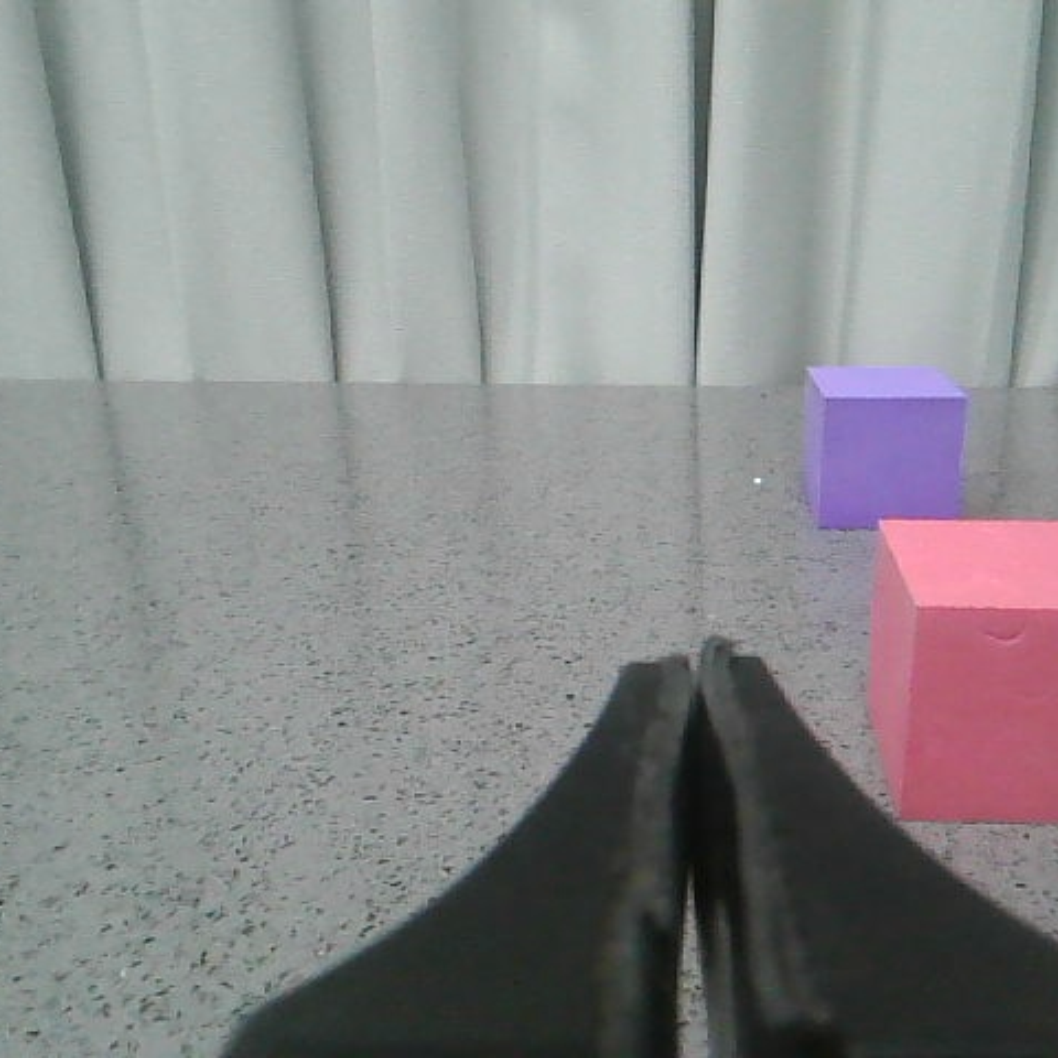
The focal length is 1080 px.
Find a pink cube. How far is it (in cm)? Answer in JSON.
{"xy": [1015, 633], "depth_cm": 25.7}
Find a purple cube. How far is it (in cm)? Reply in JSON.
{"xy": [882, 428], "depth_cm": 45.6}
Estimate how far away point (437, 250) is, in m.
0.694
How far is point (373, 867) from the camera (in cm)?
25.7
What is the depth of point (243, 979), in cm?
22.3
